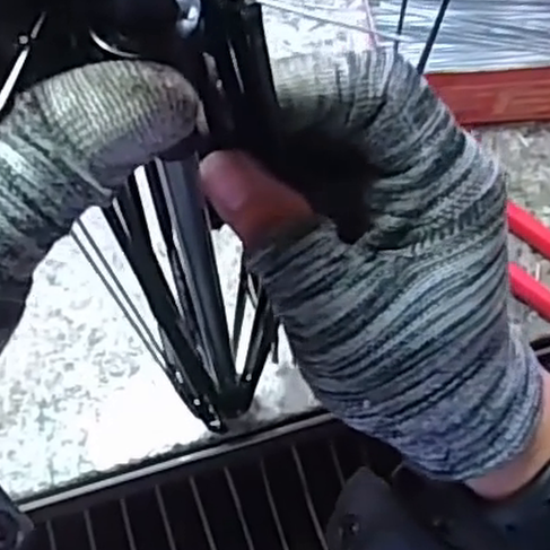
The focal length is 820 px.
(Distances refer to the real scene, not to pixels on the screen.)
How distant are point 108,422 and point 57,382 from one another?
1.29 inches

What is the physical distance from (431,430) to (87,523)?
1.281 feet

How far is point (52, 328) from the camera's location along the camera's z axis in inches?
15.85

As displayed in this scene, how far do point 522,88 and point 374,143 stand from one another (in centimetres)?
25.1

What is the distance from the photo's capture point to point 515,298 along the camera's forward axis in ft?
1.306

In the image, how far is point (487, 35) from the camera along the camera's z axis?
0.431 metres

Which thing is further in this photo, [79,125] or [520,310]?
[520,310]

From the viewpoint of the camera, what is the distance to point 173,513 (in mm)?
555

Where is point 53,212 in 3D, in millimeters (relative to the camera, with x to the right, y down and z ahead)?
(-39, -11, 143)

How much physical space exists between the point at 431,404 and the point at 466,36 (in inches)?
10.90

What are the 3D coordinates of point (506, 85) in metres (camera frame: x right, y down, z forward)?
(0.119, -0.098, 0.418)

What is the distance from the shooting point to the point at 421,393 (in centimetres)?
21.1

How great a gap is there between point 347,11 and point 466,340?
31.6cm

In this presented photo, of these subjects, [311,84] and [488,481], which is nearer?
[311,84]

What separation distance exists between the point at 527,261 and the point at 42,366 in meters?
0.241

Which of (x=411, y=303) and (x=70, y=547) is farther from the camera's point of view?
(x=70, y=547)

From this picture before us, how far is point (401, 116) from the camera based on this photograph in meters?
0.191

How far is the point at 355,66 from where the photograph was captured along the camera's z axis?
189 mm

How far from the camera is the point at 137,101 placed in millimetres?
135

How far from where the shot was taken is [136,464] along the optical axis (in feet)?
1.240

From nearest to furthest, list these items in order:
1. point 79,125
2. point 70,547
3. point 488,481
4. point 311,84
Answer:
point 79,125, point 311,84, point 488,481, point 70,547

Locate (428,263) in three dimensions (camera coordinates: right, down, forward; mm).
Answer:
(38, -3, 203)

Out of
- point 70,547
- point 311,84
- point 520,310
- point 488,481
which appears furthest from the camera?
point 70,547
